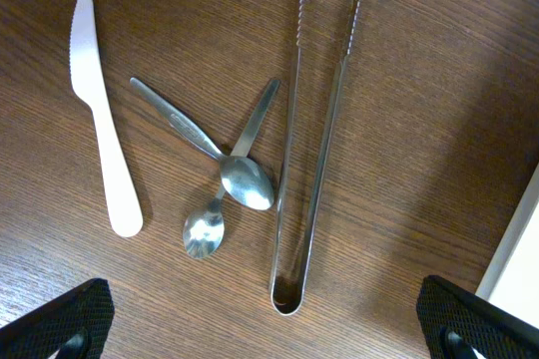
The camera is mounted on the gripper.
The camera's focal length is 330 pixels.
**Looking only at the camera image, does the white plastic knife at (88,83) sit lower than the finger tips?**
no

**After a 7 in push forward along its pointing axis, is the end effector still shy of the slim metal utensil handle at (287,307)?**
no

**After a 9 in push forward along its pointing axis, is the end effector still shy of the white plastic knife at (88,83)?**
no

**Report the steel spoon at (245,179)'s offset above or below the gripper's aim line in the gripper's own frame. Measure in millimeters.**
down by 24 mm

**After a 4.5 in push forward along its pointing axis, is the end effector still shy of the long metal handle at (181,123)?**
yes

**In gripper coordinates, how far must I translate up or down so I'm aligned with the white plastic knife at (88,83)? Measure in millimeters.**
up by 34 mm

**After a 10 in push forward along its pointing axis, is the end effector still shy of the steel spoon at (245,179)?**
no

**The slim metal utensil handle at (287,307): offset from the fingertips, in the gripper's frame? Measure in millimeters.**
right by 15 mm, then down by 110 mm, then forward by 96 mm

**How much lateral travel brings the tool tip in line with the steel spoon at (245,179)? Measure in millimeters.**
left by 14 mm

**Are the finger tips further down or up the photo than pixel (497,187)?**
down

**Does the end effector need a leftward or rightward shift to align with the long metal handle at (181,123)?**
left

